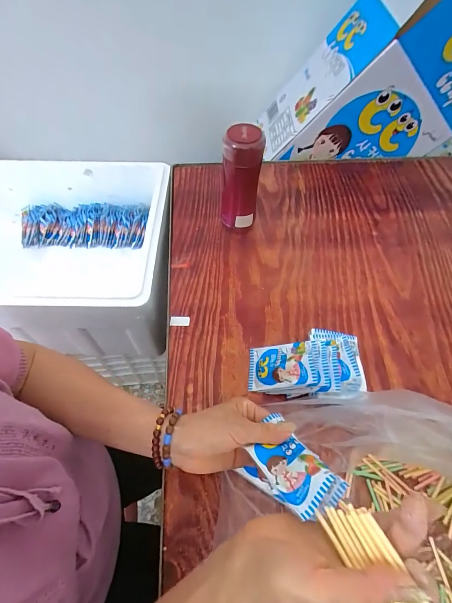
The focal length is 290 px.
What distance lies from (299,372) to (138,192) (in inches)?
23.93

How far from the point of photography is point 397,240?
0.603 metres

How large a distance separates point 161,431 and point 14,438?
128 millimetres

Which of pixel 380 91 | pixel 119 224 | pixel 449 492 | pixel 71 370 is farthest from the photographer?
pixel 119 224

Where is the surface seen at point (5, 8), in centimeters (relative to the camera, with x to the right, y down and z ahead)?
(-26.5, -35.0, 35.0)

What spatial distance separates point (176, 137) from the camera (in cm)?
93.5

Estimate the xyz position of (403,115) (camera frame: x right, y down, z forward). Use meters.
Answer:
(0.395, -0.415, 0.680)

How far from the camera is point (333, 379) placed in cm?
39.4

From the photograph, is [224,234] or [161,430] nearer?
[161,430]

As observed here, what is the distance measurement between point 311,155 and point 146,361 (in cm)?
73.2

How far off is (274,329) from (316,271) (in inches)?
5.79

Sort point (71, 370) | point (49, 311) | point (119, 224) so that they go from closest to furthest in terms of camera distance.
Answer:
1. point (71, 370)
2. point (49, 311)
3. point (119, 224)

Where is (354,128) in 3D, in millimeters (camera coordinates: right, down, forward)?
(293, -397, 696)

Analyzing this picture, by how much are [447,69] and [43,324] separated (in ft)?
3.002

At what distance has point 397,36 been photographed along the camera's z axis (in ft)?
1.814

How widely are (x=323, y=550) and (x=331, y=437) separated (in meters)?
0.154

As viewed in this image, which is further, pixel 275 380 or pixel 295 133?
pixel 295 133

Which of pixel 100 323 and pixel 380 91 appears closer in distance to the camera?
pixel 100 323

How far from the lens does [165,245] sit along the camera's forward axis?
23.25 inches

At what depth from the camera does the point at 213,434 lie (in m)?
0.294

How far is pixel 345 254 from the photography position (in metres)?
0.568

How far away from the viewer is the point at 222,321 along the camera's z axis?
493mm

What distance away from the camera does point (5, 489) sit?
7.74 inches
